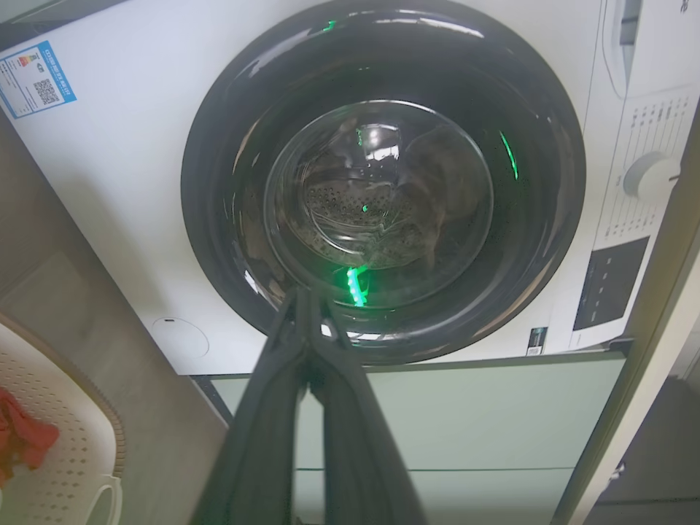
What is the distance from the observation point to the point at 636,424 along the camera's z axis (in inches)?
28.22

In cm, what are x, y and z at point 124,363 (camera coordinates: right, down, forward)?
(-40.8, 18.3, 61.4)

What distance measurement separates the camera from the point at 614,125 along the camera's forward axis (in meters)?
0.42

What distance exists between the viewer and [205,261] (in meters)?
0.49

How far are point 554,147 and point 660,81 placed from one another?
0.15m

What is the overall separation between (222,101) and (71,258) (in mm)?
380

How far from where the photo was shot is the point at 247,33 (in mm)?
360

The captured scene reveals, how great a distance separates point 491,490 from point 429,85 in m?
1.01

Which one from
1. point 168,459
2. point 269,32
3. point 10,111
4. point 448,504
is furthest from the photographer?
point 448,504

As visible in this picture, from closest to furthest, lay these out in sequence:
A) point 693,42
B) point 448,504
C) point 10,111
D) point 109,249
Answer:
1. point 693,42
2. point 10,111
3. point 109,249
4. point 448,504

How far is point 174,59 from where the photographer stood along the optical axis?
375 millimetres

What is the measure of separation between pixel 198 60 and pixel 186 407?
72.0 centimetres

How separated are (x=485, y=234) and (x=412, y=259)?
0.334ft

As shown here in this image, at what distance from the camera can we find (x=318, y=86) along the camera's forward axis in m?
0.37

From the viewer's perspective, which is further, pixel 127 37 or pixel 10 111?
pixel 10 111

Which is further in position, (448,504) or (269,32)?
(448,504)

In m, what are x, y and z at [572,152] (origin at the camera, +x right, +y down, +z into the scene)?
(0.228, -0.115, 0.384)

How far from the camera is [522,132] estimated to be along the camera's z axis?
0.39m

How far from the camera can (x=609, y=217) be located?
488 mm

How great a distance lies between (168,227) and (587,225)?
0.58m

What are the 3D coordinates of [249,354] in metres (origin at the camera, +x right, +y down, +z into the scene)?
(-0.190, 0.174, 0.667)

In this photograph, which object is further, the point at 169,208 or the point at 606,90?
the point at 169,208

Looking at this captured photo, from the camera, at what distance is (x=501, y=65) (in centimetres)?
34.2
